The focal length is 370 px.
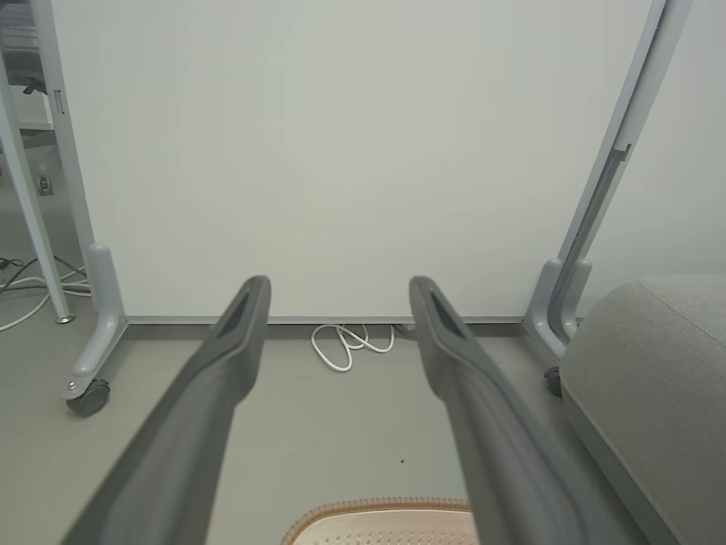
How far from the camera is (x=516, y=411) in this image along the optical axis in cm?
6.3

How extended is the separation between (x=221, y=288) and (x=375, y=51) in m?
0.53

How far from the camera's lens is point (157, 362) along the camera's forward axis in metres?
0.75

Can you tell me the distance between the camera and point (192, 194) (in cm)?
64.6

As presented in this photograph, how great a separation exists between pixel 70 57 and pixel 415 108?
0.54 m

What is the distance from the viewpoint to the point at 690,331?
1.559 ft

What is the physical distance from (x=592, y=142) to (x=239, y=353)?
83.2 cm

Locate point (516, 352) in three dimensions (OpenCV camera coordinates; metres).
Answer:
(0.374, 0.194, 0.915)

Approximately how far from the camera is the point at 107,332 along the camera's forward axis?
701 mm

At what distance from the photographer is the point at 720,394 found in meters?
0.42

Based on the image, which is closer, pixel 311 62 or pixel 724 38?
pixel 311 62

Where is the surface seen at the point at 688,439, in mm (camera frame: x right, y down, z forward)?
(390, 200, 442)

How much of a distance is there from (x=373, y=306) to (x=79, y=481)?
0.59 m

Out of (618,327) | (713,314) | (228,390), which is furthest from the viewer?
(618,327)

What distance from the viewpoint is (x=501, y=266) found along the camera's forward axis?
826mm

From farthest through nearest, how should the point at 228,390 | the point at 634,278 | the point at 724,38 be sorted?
the point at 634,278
the point at 724,38
the point at 228,390

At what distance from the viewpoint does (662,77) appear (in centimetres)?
65.8

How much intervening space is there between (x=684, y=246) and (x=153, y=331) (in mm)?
1252

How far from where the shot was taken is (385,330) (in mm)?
932

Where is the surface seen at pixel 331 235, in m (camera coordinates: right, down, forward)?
(-0.062, -0.073, 0.728)

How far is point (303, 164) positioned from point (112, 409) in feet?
1.83

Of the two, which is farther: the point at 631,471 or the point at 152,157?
the point at 152,157
